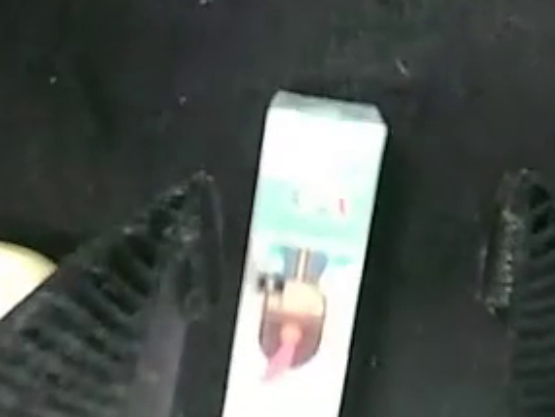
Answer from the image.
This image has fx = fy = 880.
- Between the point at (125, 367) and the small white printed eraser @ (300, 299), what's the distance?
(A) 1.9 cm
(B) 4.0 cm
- (B)
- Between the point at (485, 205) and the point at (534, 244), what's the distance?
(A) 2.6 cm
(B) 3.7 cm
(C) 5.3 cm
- (A)
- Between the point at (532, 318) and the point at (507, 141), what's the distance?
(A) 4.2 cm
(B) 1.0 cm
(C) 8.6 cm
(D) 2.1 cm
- (A)
